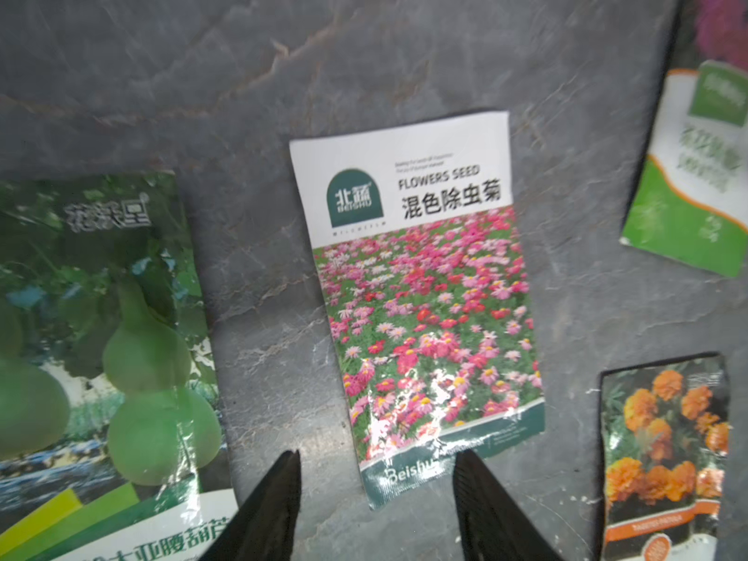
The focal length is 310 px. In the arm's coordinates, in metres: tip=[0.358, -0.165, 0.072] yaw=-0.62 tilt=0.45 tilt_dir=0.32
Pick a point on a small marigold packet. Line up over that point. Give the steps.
Small marigold packet: pixel (665, 402)
Spot straight below the gripper: (343, 382)
Offset right in the picture ~ 0.222 m
Offset up in the picture ~ -0.039 m
Picture right, in the arm's axes = (cos(yaw), sin(yaw)) = (cos(-0.62), sin(-0.62)) = (0.814, -0.581)
Picture up, in the arm's axes = (-sin(yaw), cos(yaw)) = (0.581, 0.814)
Move = offset right * picture right + offset up * picture up = 0.222 * (0.814, -0.581) + (-0.039) * (0.581, 0.814) = (0.158, -0.161) m
Goal = tip + move = (0.358, -0.165) + (0.158, -0.161) = (0.516, -0.326) m
Length of the move = sqrt(0.158**2 + (-0.161)**2) = 0.226 m
Lined up before the move (within 0.02 m)? 0.226 >= 0.02, so no
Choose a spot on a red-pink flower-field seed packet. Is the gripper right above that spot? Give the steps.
Red-pink flower-field seed packet: pixel (406, 191)
Spot straight below the gripper: (343, 382)
Offset right in the picture ~ 0.032 m
Offset up in the picture ~ 0.086 m
Picture right, in the arm's axes = (cos(yaw), sin(yaw)) = (cos(-0.62), sin(-0.62)) = (0.814, -0.581)
Picture up, in the arm's axes = (-sin(yaw), cos(yaw)) = (0.581, 0.814)
Move = offset right * picture right + offset up * picture up = 0.032 * (0.814, -0.581) + 0.086 * (0.581, 0.814) = (0.076, 0.051) m
Goal = tip + move = (0.358, -0.165) + (0.076, 0.051) = (0.434, -0.114) m
Length of the move = sqrt(0.076**2 + 0.051**2) = 0.092 m
Lined up (within 0.02 m)? 0.092 >= 0.02, so no
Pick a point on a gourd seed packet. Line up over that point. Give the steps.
Gourd seed packet: pixel (78, 460)
Spot straight below the gripper: (343, 382)
Offset right in the picture ~ -0.108 m
Offset up in the picture ~ -0.019 m
Picture right, in the arm's axes = (cos(yaw), sin(yaw)) = (cos(-0.62), sin(-0.62)) = (0.814, -0.581)
Picture up, in the arm's axes = (-sin(yaw), cos(yaw)) = (0.581, 0.814)
Move = offset right * picture right + offset up * picture up = -0.108 * (0.814, -0.581) + (-0.019) * (0.581, 0.814) = (-0.099, 0.047) m
Goal = tip + move = (0.358, -0.165) + (-0.099, 0.047) = (0.259, -0.118) m
Length of the move = sqrt((-0.099)**2 + 0.047**2) = 0.110 m
Lined up before the move (within 0.02 m)? 0.110 >= 0.02, so no
